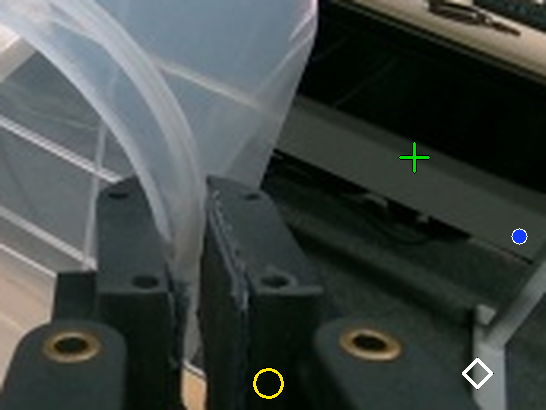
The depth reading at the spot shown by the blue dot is 1.7 meters.
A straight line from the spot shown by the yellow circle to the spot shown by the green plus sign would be 1.6 meters long.
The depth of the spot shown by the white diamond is 1.6 meters.
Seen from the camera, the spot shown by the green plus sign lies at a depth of 1.7 meters.
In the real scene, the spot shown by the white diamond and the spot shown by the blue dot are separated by 0.3 meters, point to point.
